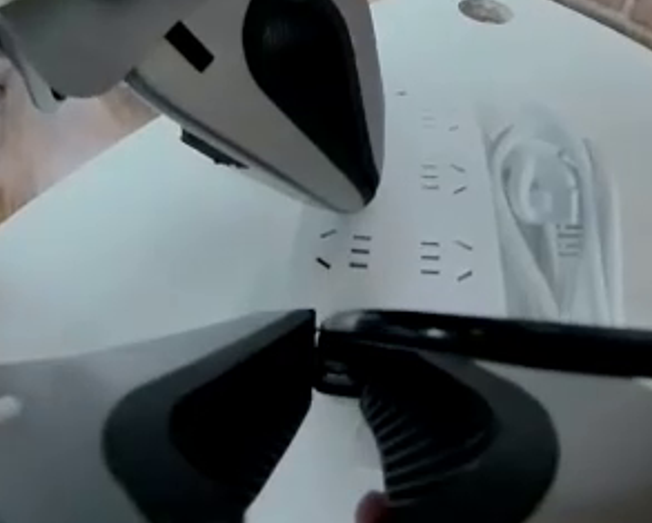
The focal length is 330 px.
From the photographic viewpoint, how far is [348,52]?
4.38 inches

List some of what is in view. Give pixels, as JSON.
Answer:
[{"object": "black plug", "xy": [339, 359]}]

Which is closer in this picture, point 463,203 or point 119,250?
point 463,203

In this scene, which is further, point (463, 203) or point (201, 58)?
point (463, 203)

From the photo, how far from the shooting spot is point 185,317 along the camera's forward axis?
17.1 centimetres

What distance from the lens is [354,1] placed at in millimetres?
105

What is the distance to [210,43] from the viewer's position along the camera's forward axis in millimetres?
85

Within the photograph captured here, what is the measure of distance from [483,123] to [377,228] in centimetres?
12.3

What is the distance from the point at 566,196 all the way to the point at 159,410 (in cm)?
16.6

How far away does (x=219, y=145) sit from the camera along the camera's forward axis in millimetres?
105

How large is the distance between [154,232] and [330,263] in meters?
0.112

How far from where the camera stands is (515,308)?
0.458 feet

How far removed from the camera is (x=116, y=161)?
21.4 cm

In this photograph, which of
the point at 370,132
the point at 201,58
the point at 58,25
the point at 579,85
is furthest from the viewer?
the point at 579,85

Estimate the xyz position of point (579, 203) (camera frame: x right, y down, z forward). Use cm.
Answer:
(11.4, -1.9, 12.8)

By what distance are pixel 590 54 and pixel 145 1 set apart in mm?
353

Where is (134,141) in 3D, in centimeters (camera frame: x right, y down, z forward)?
(-14.4, -8.0, 22.0)

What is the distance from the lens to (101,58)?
67 mm
